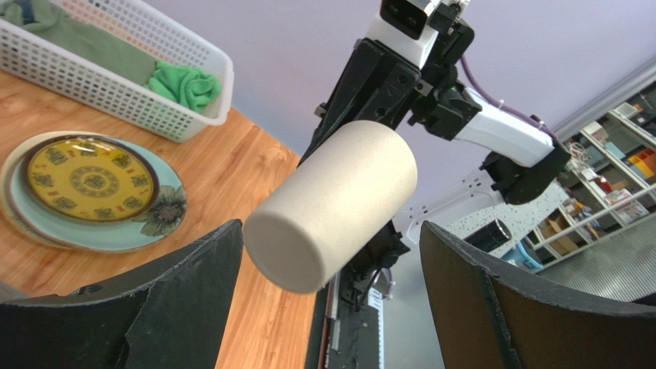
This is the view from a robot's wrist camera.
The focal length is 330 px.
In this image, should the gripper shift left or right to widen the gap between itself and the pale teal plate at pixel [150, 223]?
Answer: right
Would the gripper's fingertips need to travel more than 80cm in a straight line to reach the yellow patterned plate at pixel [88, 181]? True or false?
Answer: false
